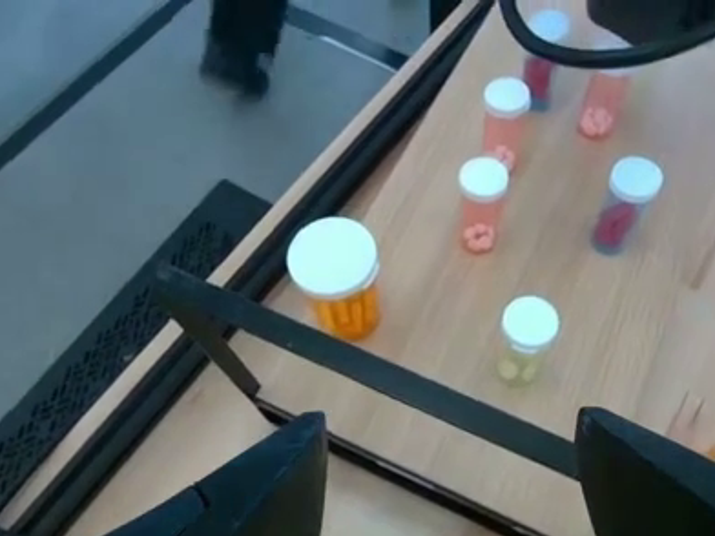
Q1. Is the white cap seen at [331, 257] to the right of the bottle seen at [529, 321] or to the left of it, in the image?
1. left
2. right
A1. 1.

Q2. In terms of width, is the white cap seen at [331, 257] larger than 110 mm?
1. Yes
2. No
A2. 2.

